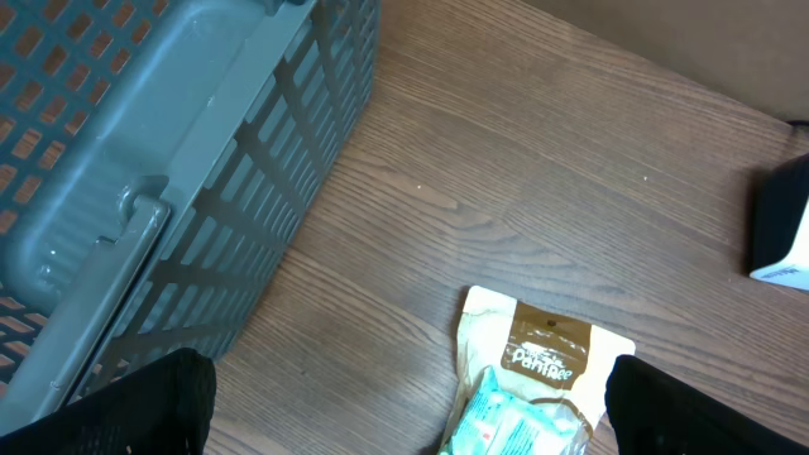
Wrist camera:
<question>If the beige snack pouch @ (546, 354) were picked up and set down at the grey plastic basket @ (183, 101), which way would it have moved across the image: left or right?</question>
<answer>left</answer>
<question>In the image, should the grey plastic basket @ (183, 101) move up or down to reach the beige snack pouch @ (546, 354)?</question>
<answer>down</answer>
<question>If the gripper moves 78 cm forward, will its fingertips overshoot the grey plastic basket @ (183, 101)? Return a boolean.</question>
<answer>true</answer>
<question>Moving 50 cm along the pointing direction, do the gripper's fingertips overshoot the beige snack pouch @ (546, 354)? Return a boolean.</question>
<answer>true</answer>
